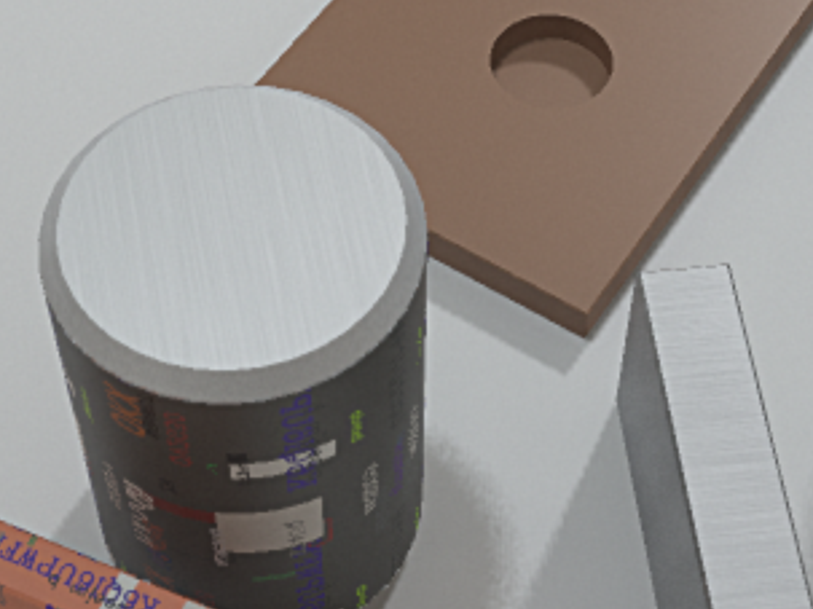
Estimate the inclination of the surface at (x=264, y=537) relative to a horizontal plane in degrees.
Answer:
90°
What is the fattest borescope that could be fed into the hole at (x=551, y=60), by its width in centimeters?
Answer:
3 cm
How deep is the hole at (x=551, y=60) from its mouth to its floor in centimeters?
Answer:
1 cm
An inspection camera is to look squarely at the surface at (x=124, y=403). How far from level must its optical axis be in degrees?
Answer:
0°
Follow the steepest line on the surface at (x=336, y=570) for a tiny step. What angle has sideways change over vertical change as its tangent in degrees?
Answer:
0°
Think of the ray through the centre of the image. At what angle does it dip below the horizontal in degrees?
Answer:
56°
